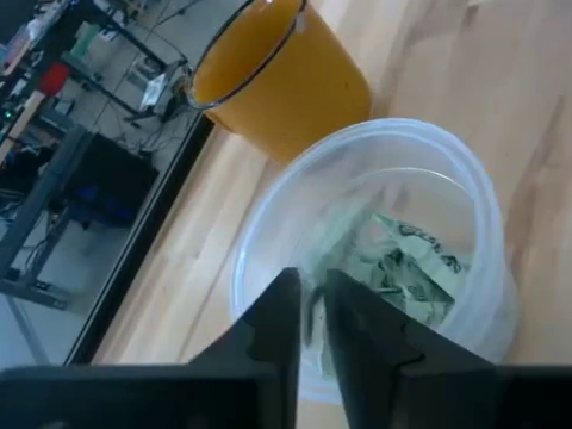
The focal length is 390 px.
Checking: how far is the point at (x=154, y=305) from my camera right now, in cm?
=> Maybe 36 cm.
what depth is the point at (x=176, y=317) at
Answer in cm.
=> 33 cm, roughly.
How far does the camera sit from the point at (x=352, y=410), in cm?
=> About 8 cm.
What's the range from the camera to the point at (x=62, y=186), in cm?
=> 232 cm from the camera.
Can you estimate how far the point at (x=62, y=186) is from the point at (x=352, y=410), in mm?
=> About 2639 mm apart.
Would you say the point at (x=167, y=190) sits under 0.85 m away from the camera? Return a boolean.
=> true
